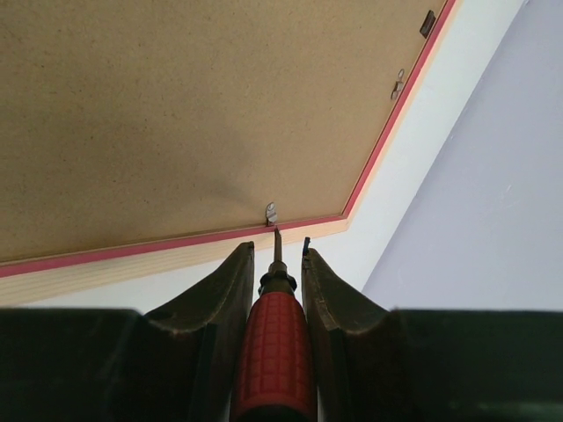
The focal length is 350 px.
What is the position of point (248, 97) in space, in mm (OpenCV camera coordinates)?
(-16, -53, 160)

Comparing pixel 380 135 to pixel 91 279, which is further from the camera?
pixel 380 135

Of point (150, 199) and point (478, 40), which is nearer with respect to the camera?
point (150, 199)

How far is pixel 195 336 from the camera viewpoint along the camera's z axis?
0.052 m

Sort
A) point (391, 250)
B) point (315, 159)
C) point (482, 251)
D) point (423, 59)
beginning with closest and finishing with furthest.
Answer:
point (315, 159), point (423, 59), point (482, 251), point (391, 250)

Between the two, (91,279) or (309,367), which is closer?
(309,367)

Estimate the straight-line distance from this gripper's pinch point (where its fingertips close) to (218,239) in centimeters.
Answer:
5.7

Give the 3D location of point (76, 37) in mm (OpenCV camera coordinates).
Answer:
(-61, -51, 100)

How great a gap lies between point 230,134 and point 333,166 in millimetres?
109

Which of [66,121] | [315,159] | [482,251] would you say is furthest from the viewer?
[482,251]

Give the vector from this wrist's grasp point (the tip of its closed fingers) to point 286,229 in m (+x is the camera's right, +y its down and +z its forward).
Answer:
(0.005, -0.005, 0.092)

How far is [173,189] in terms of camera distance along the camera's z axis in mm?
157

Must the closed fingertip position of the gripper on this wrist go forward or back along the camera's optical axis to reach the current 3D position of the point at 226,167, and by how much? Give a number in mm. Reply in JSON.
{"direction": "forward", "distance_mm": 24}

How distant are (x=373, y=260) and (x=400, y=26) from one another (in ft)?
1.187

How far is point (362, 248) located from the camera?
0.446 m

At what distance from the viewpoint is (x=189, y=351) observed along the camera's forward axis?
49mm

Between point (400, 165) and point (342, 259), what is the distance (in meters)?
0.128

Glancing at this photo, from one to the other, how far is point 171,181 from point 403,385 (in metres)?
0.137

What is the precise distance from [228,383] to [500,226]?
469 millimetres

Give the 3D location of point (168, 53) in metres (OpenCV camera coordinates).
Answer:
(-0.041, -0.056, 0.122)

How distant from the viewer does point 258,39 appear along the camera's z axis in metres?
0.146

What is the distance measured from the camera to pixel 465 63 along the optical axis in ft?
1.220

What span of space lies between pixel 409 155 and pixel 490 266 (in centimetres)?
20.3

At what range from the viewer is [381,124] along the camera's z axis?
0.899 ft

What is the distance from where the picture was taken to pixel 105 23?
0.339 ft

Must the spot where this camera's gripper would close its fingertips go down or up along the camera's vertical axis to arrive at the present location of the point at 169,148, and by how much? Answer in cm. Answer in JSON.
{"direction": "up", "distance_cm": 4.4}

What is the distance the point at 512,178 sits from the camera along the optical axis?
0.432 m
